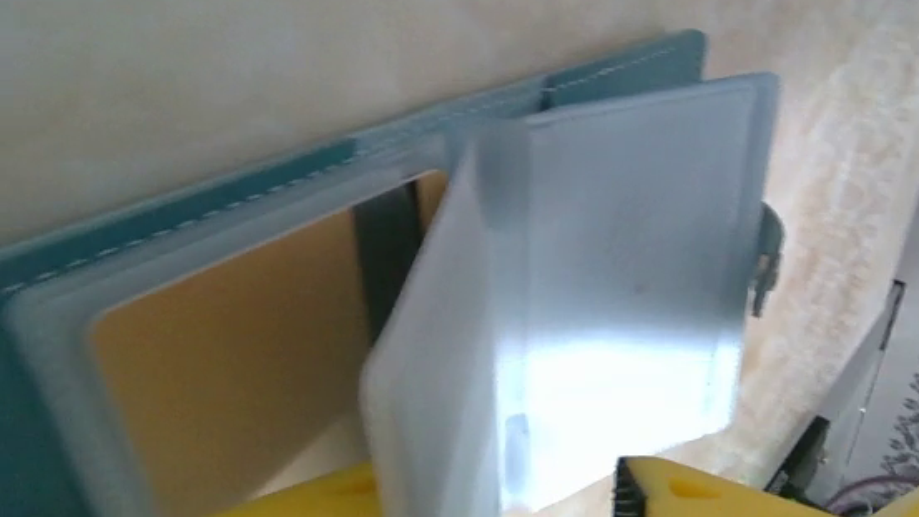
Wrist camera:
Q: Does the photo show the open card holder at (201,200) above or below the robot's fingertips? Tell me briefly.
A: In the photo, the open card holder at (201,200) is above the robot's fingertips.
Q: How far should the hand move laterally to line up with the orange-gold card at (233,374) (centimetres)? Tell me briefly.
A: 4.0 centimeters to the left, approximately.
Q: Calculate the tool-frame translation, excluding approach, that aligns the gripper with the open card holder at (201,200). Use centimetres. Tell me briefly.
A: Shift 4.1 centimeters to the left and 4.1 centimeters up.
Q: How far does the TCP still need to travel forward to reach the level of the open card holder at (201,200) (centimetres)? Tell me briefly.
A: Close to 0.7 centimeters.
